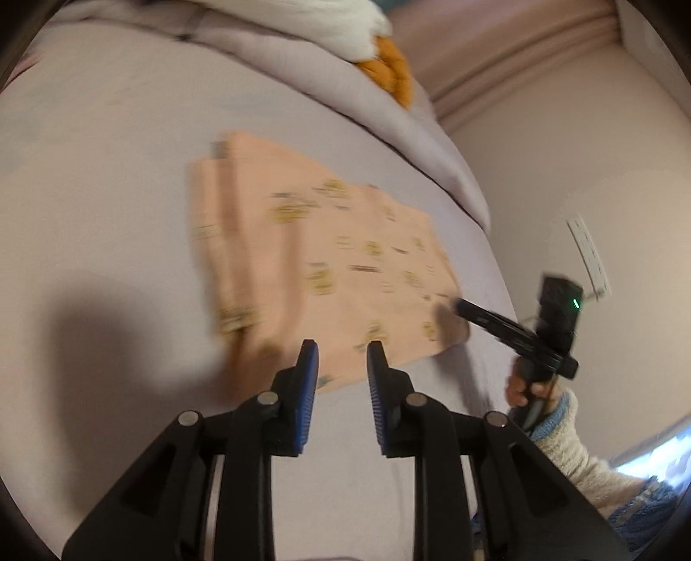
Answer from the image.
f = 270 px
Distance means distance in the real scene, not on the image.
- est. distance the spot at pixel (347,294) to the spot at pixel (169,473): 15.7 cm
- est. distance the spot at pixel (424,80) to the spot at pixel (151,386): 143.7 cm
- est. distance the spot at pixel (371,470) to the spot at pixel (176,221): 19.1 cm
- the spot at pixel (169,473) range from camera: 4.3 cm
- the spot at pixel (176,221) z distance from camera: 12.4 cm
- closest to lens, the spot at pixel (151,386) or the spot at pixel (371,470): the spot at pixel (151,386)
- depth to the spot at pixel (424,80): 96.9 cm
